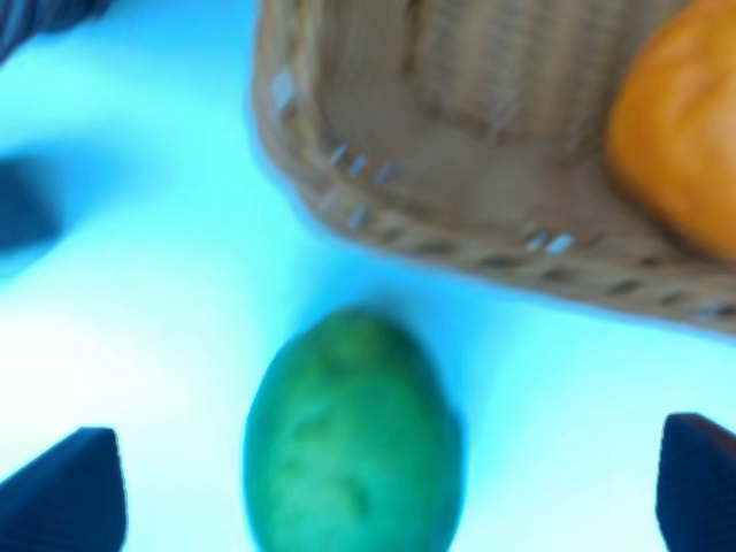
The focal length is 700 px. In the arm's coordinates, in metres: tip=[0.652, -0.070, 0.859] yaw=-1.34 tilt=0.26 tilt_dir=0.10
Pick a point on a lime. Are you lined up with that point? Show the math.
Lime: at (350, 443)
Spot straight below the gripper: (361, 346)
Gap right in the image ≈ -0.004 m
Gap up in the image ≈ -0.022 m
Image right, in the arm's axes = (cos(yaw), sin(yaw)) = (cos(-1.34), sin(-1.34)) = (0.229, -0.973)
Image up, in the arm's axes = (-sin(yaw), cos(yaw)) = (0.973, 0.229)
Move = gap right * image right + gap up * image up = -0.004 * (0.229, -0.973) + (-0.022) * (0.973, 0.229) = (-0.022, -0.001) m
New position = tip + move = (0.652, -0.070) + (-0.022, -0.001) = (0.630, -0.071) m
Length of the move = sqrt((-0.022)^2 + (-0.001)^2) = 0.022 m
Lined up (within 0.02 m)? 0.022 >= 0.02, so no
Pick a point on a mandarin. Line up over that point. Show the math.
Mandarin: at (679, 138)
Spot straight below the gripper: (361, 346)
Gap right in the image ≈ 0.076 m
Gap up in the image ≈ 0.056 m
Image right, in the arm's axes = (cos(yaw), sin(yaw)) = (cos(-1.34), sin(-1.34)) = (0.229, -0.973)
Image up, in the arm's axes = (-sin(yaw), cos(yaw)) = (0.973, 0.229)
Move = gap right * image right + gap up * image up = 0.076 * (0.229, -0.973) + 0.056 * (0.973, 0.229) = (0.072, -0.061) m
New position = tip + move = (0.652, -0.070) + (0.072, -0.061) = (0.724, -0.131) m
Length of the move = sqrt(0.072^2 + (-0.061)^2) = 0.094 m
Lined up before moving (within 0.02 m)? 0.094 >= 0.02, so no
